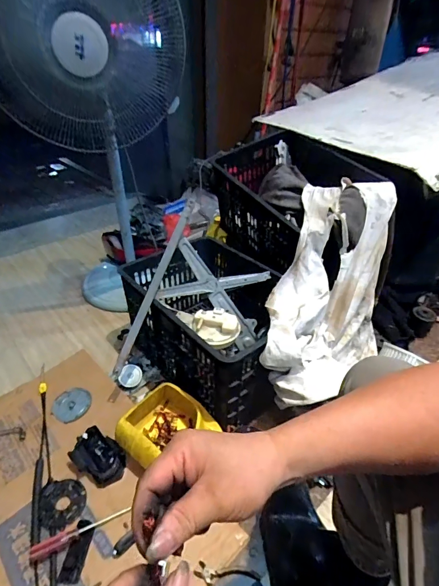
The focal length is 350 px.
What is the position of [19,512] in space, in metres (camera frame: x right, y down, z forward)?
(-0.420, 0.461, 0.727)

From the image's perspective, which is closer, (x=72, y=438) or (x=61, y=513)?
(x=61, y=513)

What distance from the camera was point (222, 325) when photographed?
2.683 feet

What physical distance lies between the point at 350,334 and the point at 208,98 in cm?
127.5

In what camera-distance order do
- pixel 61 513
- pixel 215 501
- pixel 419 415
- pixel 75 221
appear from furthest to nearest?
pixel 75 221 → pixel 61 513 → pixel 419 415 → pixel 215 501

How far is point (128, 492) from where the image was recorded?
0.746 meters

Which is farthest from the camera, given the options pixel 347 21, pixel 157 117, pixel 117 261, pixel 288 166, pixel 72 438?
pixel 347 21

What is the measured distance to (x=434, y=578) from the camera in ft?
1.049

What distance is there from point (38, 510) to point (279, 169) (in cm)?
107.0

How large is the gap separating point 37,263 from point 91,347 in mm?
681

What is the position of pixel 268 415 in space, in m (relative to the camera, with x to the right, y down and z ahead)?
(0.129, 0.321, 0.910)

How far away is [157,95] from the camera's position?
0.963 metres

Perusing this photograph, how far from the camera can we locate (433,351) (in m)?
1.164

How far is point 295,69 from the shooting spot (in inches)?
68.06

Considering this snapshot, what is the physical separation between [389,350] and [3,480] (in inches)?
39.17

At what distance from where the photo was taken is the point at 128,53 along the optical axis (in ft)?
2.784

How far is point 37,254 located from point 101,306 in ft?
1.981

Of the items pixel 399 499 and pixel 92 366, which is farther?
pixel 92 366

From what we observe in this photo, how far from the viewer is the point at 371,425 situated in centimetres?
30.1

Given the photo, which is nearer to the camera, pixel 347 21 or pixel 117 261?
pixel 117 261

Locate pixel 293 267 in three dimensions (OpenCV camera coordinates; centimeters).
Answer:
(19.6, -6.7, 91.9)

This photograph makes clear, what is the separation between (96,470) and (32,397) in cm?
34.5

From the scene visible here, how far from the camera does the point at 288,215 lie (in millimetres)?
994
